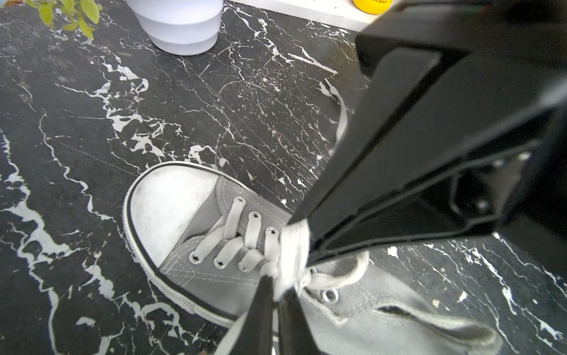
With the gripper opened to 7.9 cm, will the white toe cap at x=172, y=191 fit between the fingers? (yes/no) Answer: Yes.
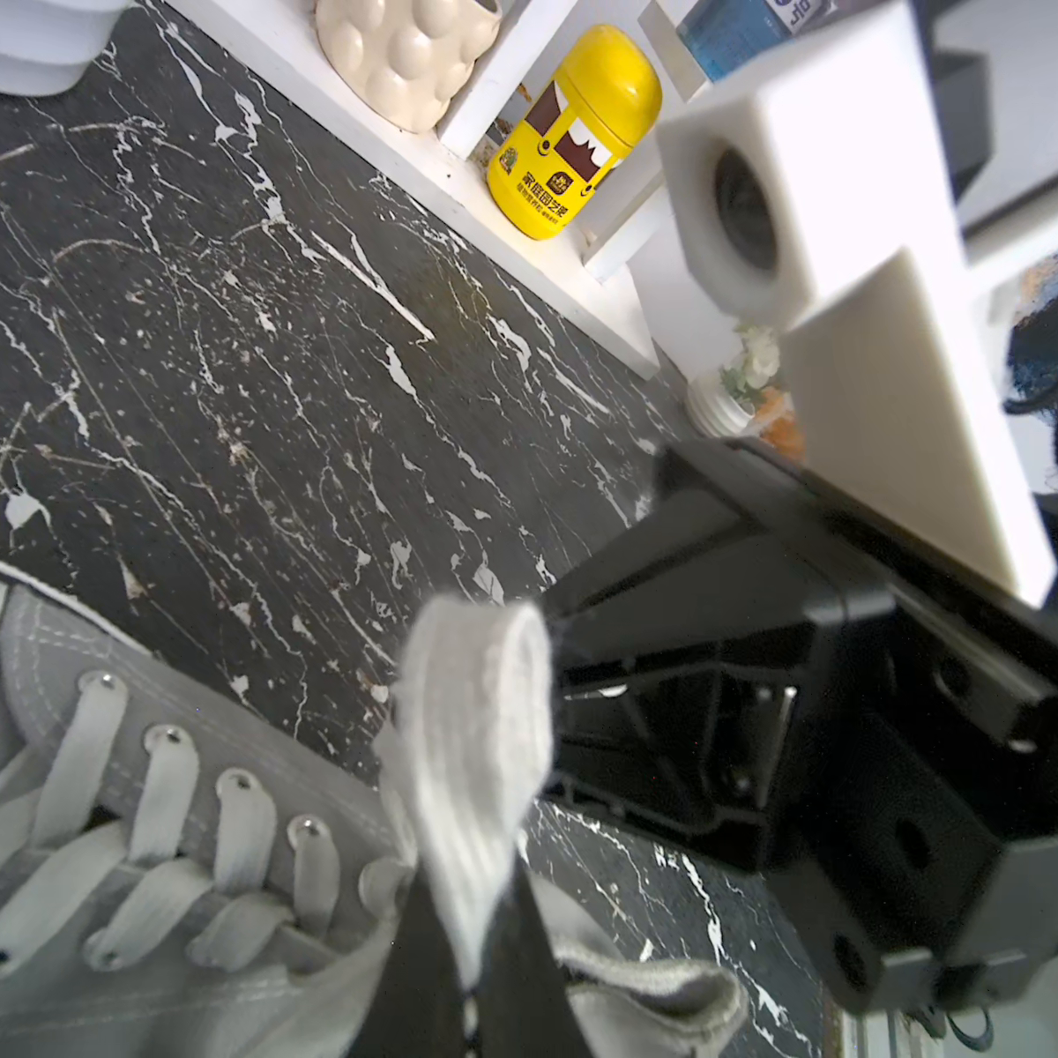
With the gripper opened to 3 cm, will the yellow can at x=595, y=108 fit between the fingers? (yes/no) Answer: No.
